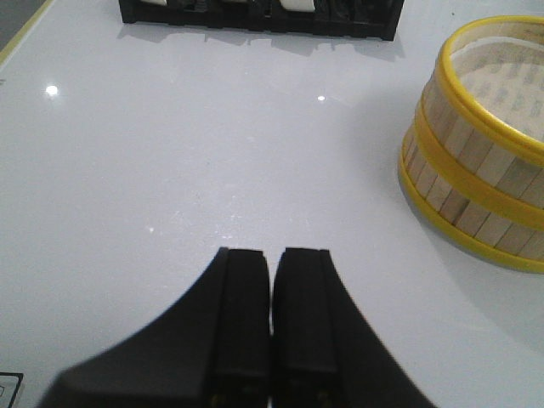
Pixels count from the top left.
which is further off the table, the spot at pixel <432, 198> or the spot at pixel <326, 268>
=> It's the spot at pixel <326, 268>.
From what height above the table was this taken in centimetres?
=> The camera is at 31.3 cm.
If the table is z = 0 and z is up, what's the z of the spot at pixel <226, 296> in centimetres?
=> It's 22.8 cm up.
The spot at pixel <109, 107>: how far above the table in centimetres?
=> It's 0.0 cm up.
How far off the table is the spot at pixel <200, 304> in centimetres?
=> It's 23.2 cm up.
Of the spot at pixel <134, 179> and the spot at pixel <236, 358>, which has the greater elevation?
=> The spot at pixel <236, 358> is higher.
